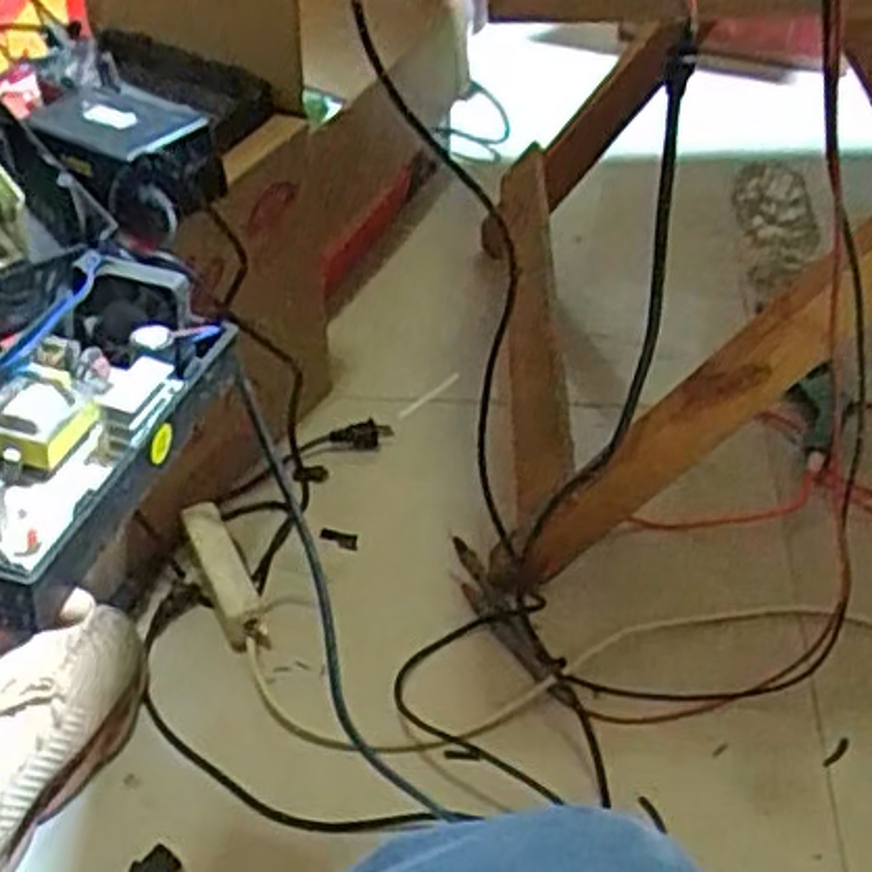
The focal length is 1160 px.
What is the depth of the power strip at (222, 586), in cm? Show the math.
Edge pixels: (194, 504), (253, 639)
Actual span ≈ 11.6 cm
Apparent span = √((253 - 194)² + (639 - 504)²) = 147 px
Depth = focal length × actual span / apparent span = 1160 × 11.6 / 147 = 91.5 cm
